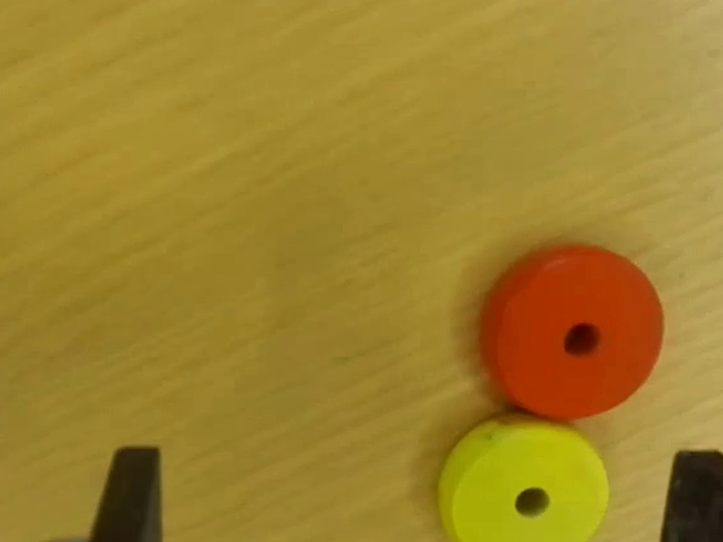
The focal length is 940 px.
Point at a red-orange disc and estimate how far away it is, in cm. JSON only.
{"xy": [575, 312], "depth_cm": 19.1}
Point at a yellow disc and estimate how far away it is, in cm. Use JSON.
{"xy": [523, 473], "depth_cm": 20.5}
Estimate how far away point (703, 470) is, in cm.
14.8
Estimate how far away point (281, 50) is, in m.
0.18
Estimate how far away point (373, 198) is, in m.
0.19
